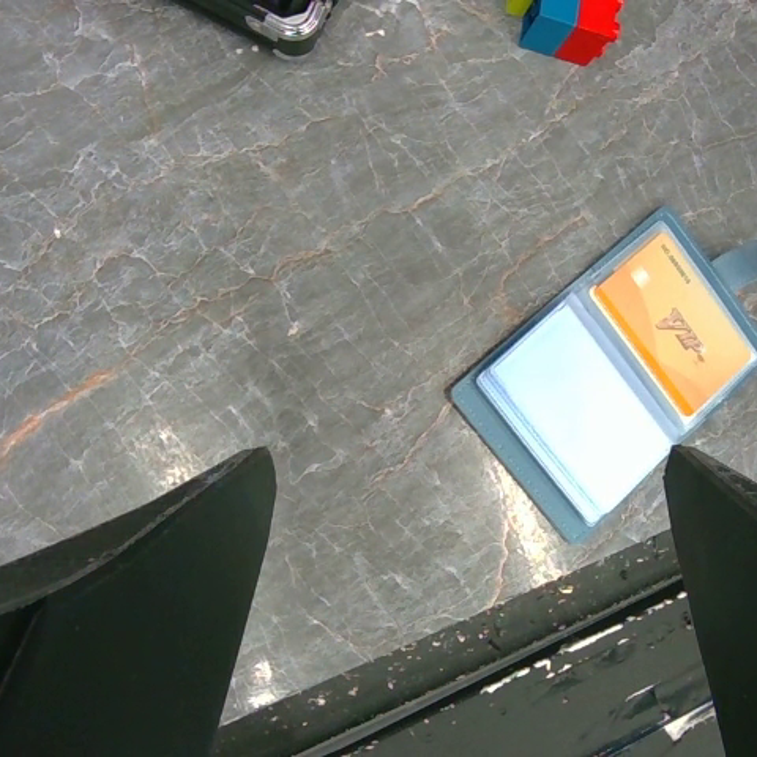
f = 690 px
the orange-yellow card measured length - 9 centimetres
